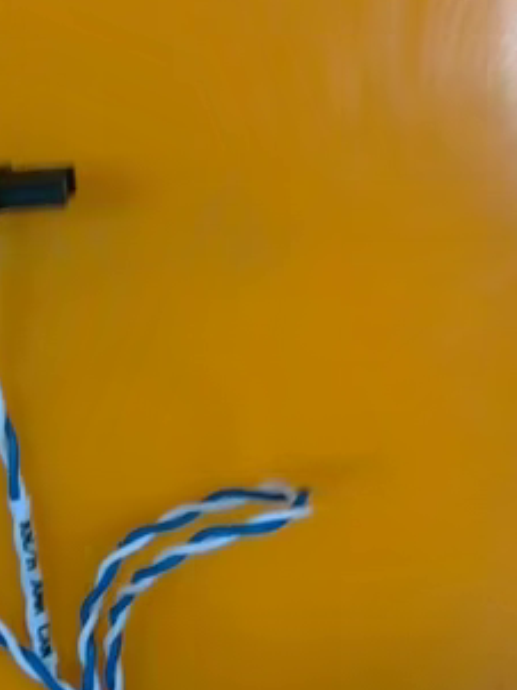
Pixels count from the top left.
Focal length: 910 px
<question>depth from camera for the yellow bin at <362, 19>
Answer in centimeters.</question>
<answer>10.8 centimeters.</answer>
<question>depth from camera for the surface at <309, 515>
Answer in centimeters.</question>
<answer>11.4 centimeters.</answer>
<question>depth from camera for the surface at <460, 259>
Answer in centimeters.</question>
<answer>11.2 centimeters.</answer>
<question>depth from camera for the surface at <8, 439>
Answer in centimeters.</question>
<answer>10.8 centimeters.</answer>
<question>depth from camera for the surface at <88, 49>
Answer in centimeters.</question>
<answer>10.5 centimeters.</answer>
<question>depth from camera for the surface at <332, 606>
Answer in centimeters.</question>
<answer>11.6 centimeters.</answer>
